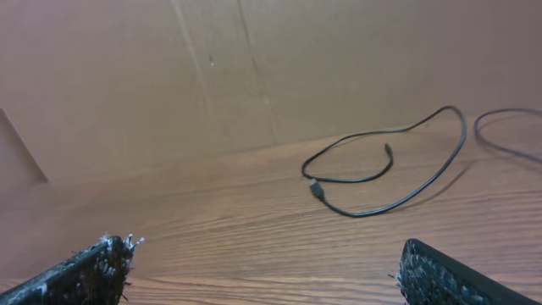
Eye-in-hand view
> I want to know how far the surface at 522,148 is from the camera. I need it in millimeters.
402
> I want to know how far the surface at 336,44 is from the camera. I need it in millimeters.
543
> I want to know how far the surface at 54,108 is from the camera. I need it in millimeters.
778
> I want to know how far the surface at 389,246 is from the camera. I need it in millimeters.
313
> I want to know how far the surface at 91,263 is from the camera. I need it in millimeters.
74
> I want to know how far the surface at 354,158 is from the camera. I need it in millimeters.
511
